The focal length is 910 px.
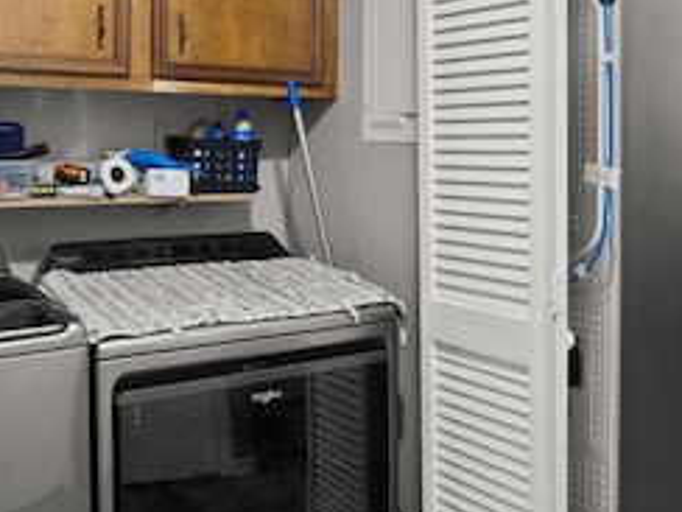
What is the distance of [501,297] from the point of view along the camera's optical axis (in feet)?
6.07

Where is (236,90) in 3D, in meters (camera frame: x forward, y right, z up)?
(2.43, -0.26, 0.44)

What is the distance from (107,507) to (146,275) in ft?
2.12

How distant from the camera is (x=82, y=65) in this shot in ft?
7.24

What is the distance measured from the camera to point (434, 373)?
2076 millimetres

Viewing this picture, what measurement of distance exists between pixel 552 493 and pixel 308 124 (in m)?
1.32

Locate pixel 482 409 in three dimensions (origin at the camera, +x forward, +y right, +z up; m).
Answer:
(1.94, 0.30, -0.32)

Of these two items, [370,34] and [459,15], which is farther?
[370,34]

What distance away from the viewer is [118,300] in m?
2.12

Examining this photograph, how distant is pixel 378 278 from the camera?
7.93 ft

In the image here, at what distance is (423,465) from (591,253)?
65 cm

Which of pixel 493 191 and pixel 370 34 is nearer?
pixel 493 191

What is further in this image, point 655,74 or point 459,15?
point 655,74

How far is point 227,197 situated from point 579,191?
94 cm

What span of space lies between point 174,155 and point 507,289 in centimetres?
113

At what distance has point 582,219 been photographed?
7.42 ft

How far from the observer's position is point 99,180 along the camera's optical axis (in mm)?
2420

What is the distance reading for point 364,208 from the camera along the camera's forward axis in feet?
8.06

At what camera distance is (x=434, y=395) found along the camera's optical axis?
2084 mm

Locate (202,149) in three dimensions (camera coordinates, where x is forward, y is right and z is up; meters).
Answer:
(2.53, -0.36, 0.29)

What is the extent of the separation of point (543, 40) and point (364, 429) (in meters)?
1.01
